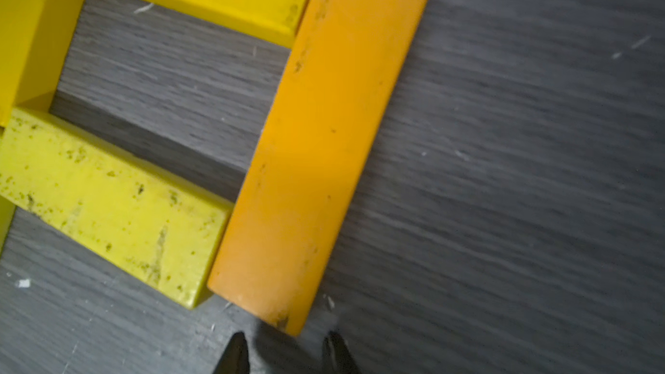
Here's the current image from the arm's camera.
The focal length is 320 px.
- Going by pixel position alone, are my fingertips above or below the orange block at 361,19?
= below
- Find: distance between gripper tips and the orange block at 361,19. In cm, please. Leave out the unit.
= 8.8
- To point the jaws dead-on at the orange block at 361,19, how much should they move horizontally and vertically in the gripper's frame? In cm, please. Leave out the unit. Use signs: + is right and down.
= (1.7, -8.1)
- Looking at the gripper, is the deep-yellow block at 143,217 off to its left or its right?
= left
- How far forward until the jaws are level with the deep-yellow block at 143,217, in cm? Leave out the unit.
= 1.8
